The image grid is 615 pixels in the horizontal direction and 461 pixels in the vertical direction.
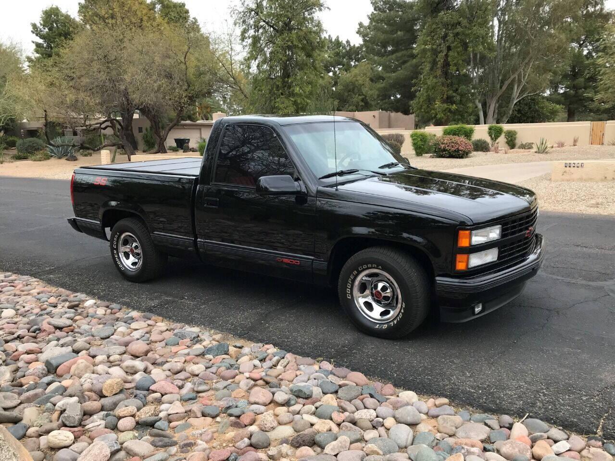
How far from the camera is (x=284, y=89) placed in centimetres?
2798

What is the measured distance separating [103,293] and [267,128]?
2.82m

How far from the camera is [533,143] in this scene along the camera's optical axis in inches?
1195

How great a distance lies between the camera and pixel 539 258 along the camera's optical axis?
16.6 ft

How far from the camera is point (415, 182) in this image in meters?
5.13

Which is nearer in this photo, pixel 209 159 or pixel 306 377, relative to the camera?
pixel 306 377

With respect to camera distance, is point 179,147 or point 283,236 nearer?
point 283,236

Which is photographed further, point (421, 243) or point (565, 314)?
point (565, 314)

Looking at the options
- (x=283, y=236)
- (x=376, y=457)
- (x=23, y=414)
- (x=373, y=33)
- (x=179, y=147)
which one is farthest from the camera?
(x=373, y=33)

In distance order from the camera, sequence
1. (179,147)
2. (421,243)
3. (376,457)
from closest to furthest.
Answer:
1. (376,457)
2. (421,243)
3. (179,147)

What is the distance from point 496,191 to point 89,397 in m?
3.83

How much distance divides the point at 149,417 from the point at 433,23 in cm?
3628

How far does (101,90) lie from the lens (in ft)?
95.0

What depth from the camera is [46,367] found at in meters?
4.37

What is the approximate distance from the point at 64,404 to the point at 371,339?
98.4 inches

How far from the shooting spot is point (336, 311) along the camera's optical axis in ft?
18.1

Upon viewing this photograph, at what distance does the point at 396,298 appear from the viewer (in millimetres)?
4625

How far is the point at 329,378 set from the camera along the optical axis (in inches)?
160

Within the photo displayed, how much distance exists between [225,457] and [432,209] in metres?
2.45

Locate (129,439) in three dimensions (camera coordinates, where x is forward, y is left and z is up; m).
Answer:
(3.33, 1.10, -1.30)

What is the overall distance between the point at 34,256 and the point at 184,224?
3678 millimetres

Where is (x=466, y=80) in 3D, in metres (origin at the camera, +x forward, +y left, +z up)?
(37.75, -11.13, 10.54)

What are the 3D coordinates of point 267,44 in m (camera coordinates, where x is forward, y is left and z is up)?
(27.84, 2.07, 9.64)
